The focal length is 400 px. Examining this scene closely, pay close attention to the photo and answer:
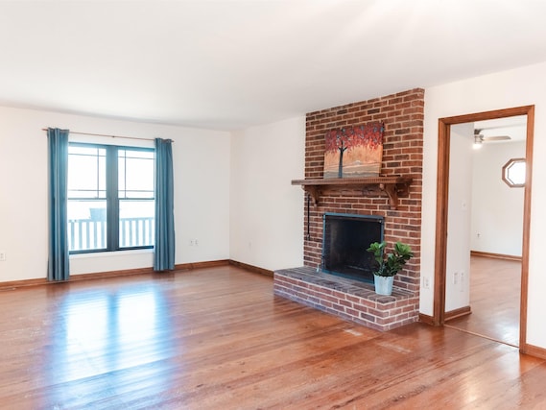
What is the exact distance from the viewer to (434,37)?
268 centimetres

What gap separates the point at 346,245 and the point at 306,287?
2.40ft

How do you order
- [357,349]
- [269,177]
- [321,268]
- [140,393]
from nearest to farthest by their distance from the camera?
[140,393] → [357,349] → [321,268] → [269,177]

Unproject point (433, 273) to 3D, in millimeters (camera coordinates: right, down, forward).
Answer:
(1607, 683, 3971)

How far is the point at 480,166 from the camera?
8.50 m

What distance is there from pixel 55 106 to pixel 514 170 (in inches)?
324

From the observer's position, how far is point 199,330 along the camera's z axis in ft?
12.2

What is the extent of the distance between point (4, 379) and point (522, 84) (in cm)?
450

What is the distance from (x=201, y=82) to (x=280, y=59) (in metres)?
1.03

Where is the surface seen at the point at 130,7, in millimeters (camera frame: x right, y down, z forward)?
(-826, -1143, 2300)

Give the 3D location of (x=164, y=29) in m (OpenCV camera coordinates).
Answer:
(-0.71, -1.15, 2.61)

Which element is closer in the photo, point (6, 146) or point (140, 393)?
point (140, 393)

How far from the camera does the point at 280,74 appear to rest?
3578mm

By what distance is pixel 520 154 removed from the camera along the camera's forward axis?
787cm

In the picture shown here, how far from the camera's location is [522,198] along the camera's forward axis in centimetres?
790

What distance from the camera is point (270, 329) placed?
374cm

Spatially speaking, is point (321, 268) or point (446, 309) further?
point (321, 268)

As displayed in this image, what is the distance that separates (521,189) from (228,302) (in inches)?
257

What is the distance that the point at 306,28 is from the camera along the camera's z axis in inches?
100

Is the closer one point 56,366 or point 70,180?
point 56,366

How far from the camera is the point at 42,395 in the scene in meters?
2.49

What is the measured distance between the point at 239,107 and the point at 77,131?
249 centimetres

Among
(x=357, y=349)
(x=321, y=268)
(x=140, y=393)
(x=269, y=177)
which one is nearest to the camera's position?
(x=140, y=393)
